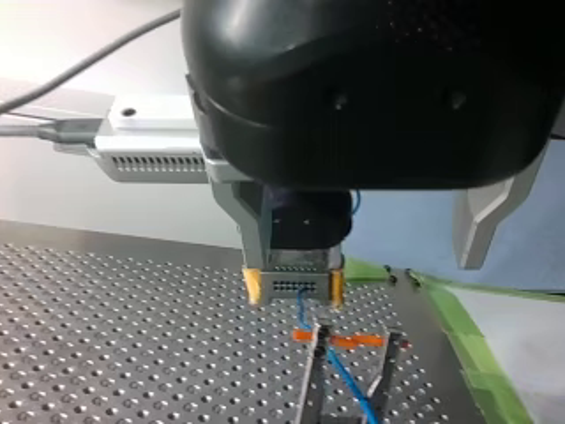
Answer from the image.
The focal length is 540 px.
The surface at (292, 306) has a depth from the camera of 540 mm.
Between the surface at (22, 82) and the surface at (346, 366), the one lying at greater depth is the surface at (22, 82).
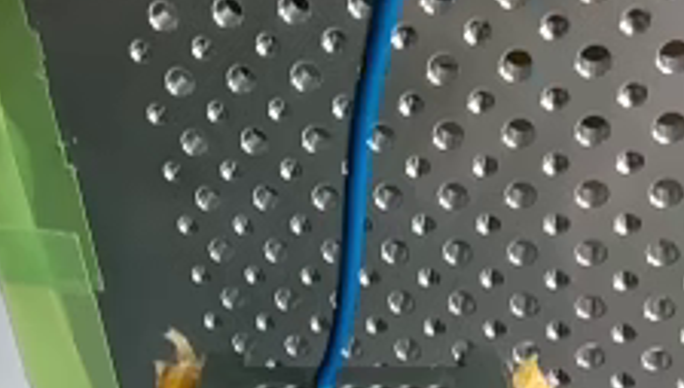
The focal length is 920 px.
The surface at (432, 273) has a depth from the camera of 299 mm.
